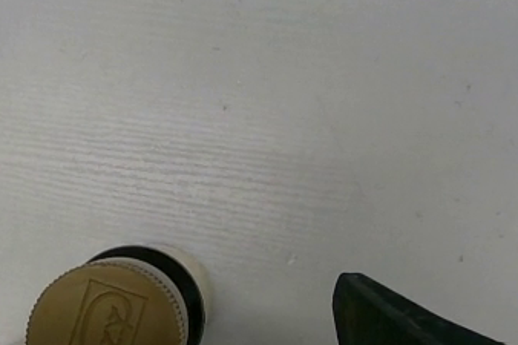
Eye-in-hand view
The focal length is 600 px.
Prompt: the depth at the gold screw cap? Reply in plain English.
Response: Close to 10.1 centimetres.

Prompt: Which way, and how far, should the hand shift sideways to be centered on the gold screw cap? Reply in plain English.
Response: From here, 0.7 centimetres to the left.

